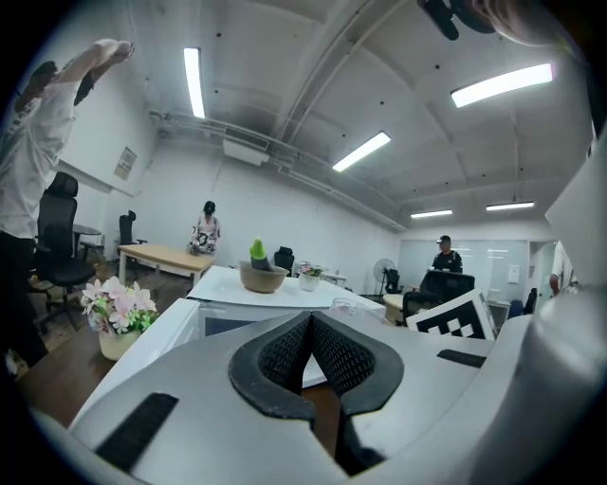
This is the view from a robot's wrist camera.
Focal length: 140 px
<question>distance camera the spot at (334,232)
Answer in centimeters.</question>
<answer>It's roughly 423.6 centimeters from the lens.</answer>
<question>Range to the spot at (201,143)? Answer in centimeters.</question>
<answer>That's 269.4 centimeters.</answer>
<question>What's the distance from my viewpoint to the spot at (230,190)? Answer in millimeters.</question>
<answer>That's 3119 millimeters.</answer>
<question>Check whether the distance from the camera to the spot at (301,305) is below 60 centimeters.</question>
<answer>yes</answer>
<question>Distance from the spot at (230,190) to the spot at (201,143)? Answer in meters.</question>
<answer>Somewhere around 1.539 meters.</answer>
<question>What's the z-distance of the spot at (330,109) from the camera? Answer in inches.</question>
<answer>Around 82.4 inches.</answer>
